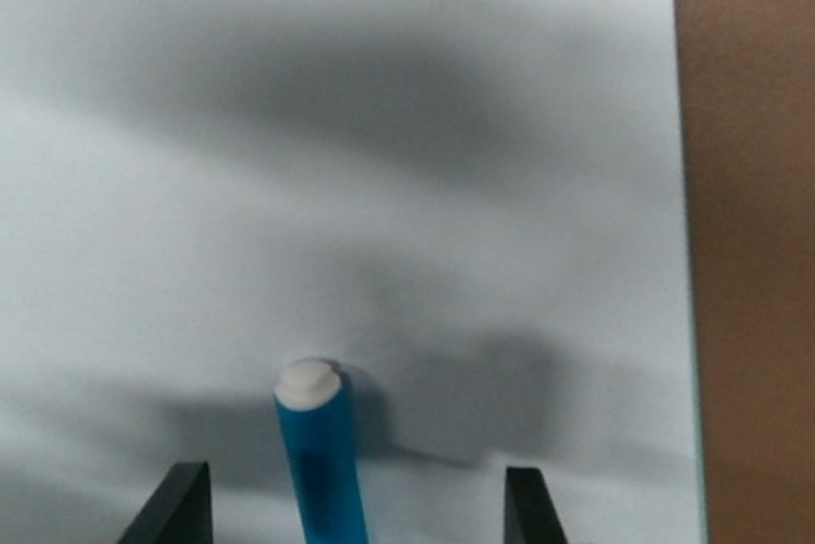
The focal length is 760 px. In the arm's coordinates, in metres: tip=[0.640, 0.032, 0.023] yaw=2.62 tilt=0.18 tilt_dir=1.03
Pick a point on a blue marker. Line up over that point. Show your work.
Blue marker: pixel (328, 529)
Where the gripper would land: (366, 457)
Error right in the picture ≈ -0.009 m
Error up in the picture ≈ -0.014 m
Picture right, in the arm's axes = (cos(yaw), sin(yaw)) = (cos(2.62), sin(2.62)) = (-0.867, 0.498)
Picture up, in the arm's axes = (-sin(yaw), cos(yaw)) = (-0.498, -0.867)
Move = error right × picture right + error up × picture up = -0.009 × (-0.867, 0.498) + (-0.014) × (-0.498, -0.867) = (0.015, 0.008) m
New position = tip + move = (0.640, 0.032) + (0.015, 0.008) = (0.655, 0.040) m
Distance to move = √(0.015² + 0.008²) = 0.017 m
Already lined up (within 0.02 m)? 0.017 < 0.02, so yes
